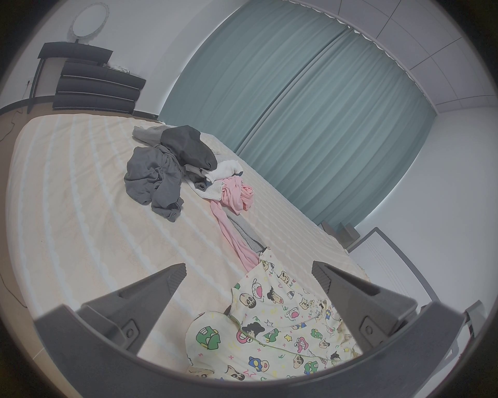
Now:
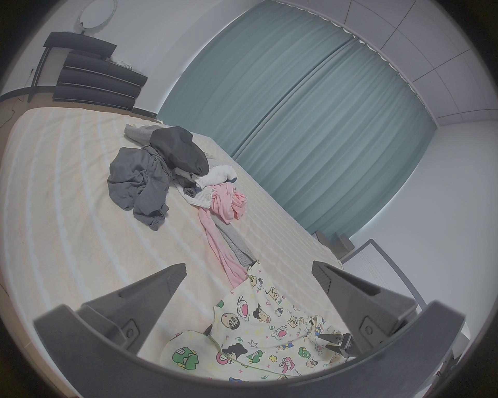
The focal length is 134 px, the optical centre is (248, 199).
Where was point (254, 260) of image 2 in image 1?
[264, 247]
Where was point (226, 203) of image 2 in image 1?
[236, 195]
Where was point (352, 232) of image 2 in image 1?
[357, 221]
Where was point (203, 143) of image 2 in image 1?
[207, 140]
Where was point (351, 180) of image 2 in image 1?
[354, 170]
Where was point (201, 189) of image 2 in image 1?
[211, 183]
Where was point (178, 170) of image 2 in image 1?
[188, 166]
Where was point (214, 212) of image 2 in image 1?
[225, 203]
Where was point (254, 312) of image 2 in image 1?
[268, 294]
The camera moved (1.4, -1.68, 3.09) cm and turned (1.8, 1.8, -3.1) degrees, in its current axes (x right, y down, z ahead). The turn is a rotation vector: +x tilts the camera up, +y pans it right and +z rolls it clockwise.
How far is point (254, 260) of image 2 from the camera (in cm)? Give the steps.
Same point in image 1: (264, 247)
Lens distortion: small
With the camera's turn undone = (264, 247) rotated by (-1.8, -1.8, 3.1) degrees = (257, 252)
Disparity in y = 252 - 260 = -8 px, too small to triangulate
Depth by eye: about 41.6 cm
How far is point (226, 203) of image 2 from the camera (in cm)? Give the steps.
Same point in image 1: (236, 195)
Lens distortion: small
With the camera's turn undone = (236, 195) rotated by (-1.8, -1.8, 3.1) degrees = (232, 198)
Disparity in x = 232 - 226 = 6 px, too small to triangulate
Depth by eye: about 44.4 cm
